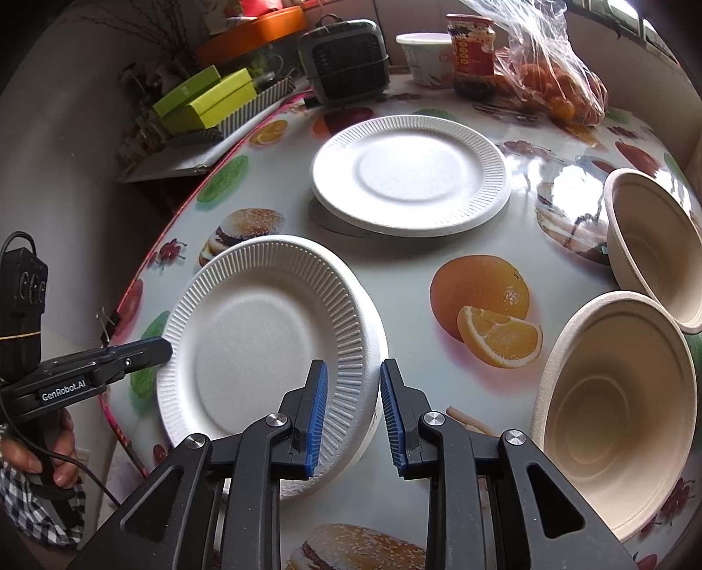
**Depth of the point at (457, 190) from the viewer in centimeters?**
19.7 cm

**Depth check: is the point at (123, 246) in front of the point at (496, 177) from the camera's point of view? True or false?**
false

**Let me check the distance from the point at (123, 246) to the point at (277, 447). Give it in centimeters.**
116.6 cm

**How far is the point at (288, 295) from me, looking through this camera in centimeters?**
17.0 cm

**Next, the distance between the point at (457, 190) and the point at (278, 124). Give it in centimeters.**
31.1 cm

